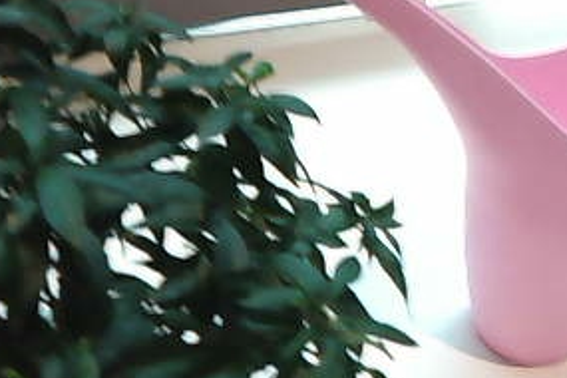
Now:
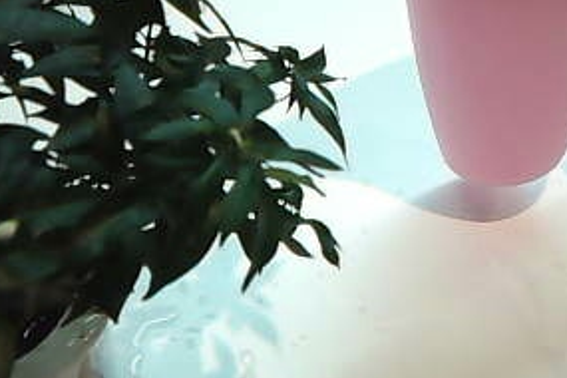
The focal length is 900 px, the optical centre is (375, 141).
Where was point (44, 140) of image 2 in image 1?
[148, 291]
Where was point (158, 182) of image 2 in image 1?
[249, 346]
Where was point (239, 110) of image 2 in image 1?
[328, 279]
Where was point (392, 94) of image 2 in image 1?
[448, 232]
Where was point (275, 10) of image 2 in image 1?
[340, 139]
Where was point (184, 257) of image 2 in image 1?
out of view
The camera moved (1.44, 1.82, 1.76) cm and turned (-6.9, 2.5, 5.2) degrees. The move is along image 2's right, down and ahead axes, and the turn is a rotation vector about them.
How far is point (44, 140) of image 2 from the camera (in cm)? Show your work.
Match in image 1: (148, 291)
Lens distortion: small
With the camera's turn undone = (148, 291) rotated by (6.9, -2.5, -5.2) degrees = (119, 204)
Disparity in x = 119 - 44 = 75 px
Pixels from centre = 119 - 375 = -256 px
Depth = (focal length · move right - pixels from centre · move ahead) / disparity = (900 · 1.44 - (-256) · 1.76) / 75 = (1296 - (-450.56)) / 75 = 1746.56 / 75 = 23.3 cm
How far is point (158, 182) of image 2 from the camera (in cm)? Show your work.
Match in image 1: (249, 346)
Lens distortion: small
With the camera's turn undone = (249, 346) rotated by (6.9, -2.5, -5.2) degrees = (226, 248)
Disparity in x = 226 - 158 = 68 px
Pixels from centre = 226 - 375 = -149 px
Depth = (focal length · move right - pixels from centre · move ahead) / disparity = (900 · 1.44 - (-149) · 1.76) / 68 = (1296 - (-262.24)) / 68 = 1558.24 / 68 = 22.9 cm
